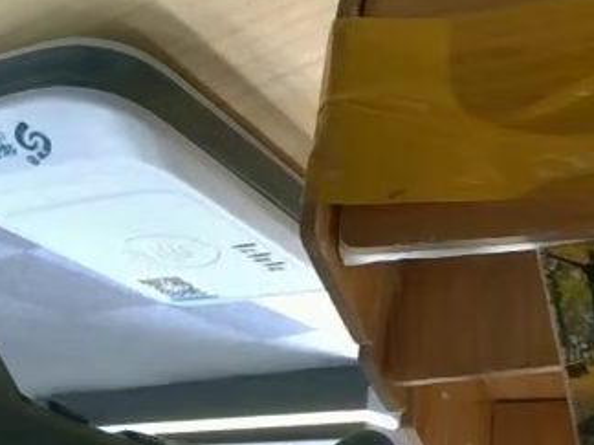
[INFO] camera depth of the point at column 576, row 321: 121 mm
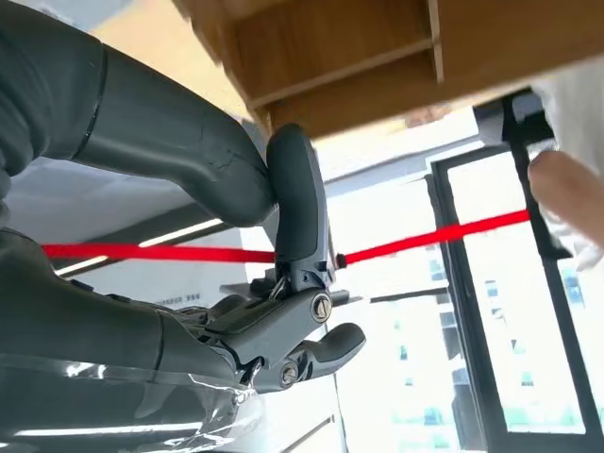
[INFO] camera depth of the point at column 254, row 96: 217 mm
